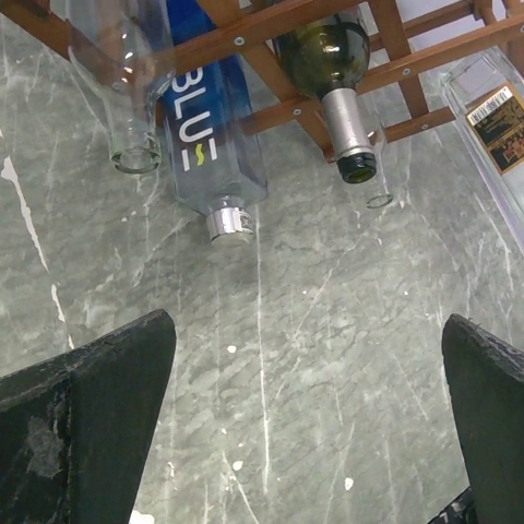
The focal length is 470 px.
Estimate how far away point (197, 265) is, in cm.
42.4
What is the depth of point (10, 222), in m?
0.358
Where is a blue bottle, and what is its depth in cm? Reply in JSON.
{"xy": [219, 182], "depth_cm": 35.7}
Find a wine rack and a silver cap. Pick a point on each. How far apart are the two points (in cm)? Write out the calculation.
Wine rack: pixel (251, 24), depth ≈ 33.1 cm
Silver cap: pixel (229, 221), depth ≈ 36.3 cm
Gap across the image ≈ 13.8 cm
Depth gap = 36.3 − 33.1 = 3.2 cm
Straight-line distance = √(gap across the image² + depth gap²) = √(13.8² + 3.2²) = 14.2 cm
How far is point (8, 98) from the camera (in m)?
0.392
